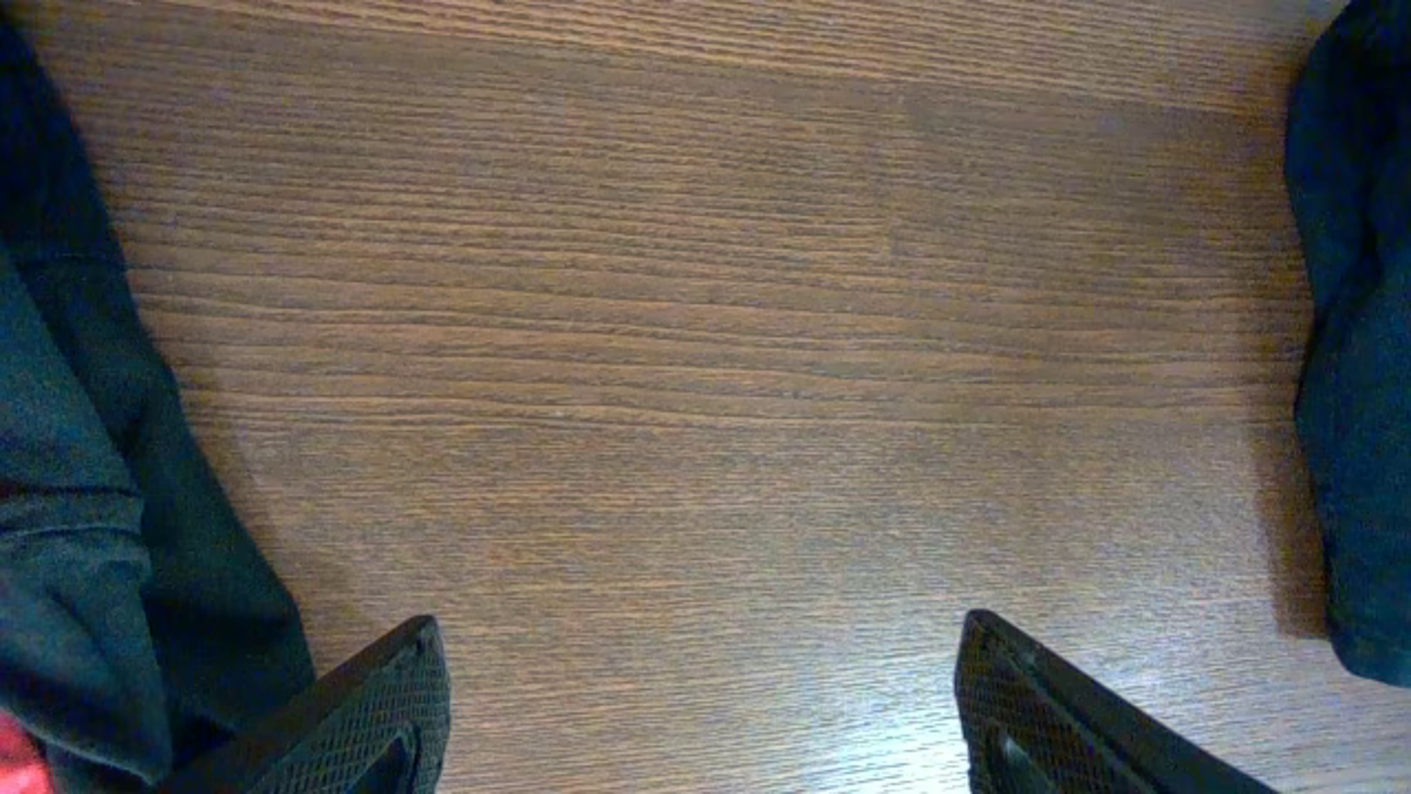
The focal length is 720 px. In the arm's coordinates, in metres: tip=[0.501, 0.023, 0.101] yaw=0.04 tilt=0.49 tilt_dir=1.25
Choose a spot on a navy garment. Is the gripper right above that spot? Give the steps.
Navy garment: at (1350, 109)
Where the gripper would land: (631, 515)
Offset right in the picture ≈ 0.237 m
Offset up in the picture ≈ 0.133 m
Picture right, in the arm's axes = (cos(yaw), sin(yaw)) = (cos(0.04), sin(0.04)) = (0.999, 0.040)
Picture up, in the arm's axes = (-sin(yaw), cos(yaw)) = (-0.040, 0.999)
Move = offset right * picture right + offset up * picture up = 0.237 * (0.999, 0.040) + 0.133 * (-0.040, 0.999) = (0.231, 0.142) m
New position = tip + move = (0.501, 0.023) + (0.231, 0.142) = (0.732, 0.165) m
Length of the move = sqrt(0.231^2 + 0.142^2) = 0.271 m
Lined up (within 0.02 m)? 0.271 >= 0.02, so no
